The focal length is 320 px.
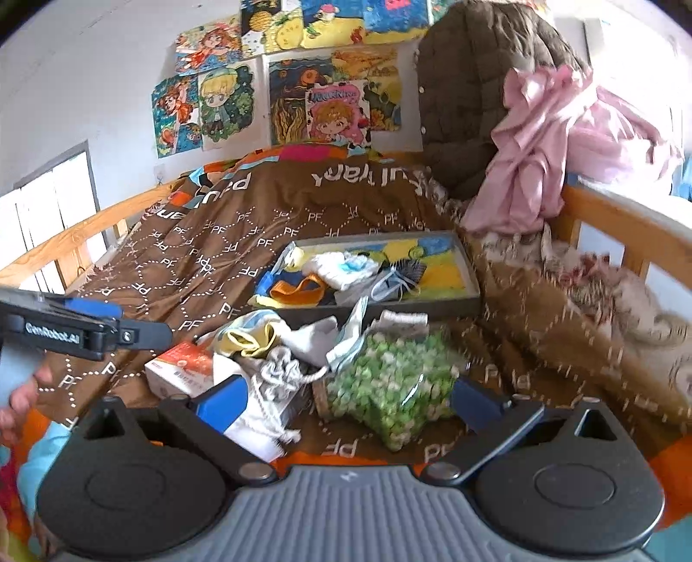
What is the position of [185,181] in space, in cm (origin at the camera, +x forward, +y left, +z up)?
(101.6, 60.8, 43.9)

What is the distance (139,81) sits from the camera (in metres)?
1.00

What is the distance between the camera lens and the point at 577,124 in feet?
1.45

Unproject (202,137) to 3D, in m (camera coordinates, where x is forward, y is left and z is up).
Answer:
(1.160, 0.646, 0.712)

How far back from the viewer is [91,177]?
1209 mm

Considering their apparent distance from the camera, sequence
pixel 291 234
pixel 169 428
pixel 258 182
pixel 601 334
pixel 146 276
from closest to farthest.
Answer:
pixel 169 428, pixel 601 334, pixel 146 276, pixel 291 234, pixel 258 182

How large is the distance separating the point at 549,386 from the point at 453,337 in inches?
5.86

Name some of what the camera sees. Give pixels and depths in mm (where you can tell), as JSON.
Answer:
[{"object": "brown bedspread", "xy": [207, 255], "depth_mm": 634}, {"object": "grey tray", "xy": [469, 287]}, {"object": "white-and-blue cloth", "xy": [346, 268], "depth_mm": 562}, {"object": "red-and-white carton", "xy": [181, 368], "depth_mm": 345}, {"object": "wooden rail", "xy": [613, 220], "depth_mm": 367}, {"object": "orange band", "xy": [302, 287]}]

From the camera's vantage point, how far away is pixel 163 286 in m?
0.56

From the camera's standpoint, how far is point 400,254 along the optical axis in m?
0.65

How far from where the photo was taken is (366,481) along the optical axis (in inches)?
2.06

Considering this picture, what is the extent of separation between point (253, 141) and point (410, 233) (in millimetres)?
910

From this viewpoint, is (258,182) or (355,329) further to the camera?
(258,182)

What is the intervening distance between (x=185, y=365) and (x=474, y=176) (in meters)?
0.81

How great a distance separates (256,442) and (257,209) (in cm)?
60.9

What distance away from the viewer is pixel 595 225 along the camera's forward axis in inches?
16.48

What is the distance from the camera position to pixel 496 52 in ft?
1.88

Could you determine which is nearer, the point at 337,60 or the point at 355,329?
the point at 355,329
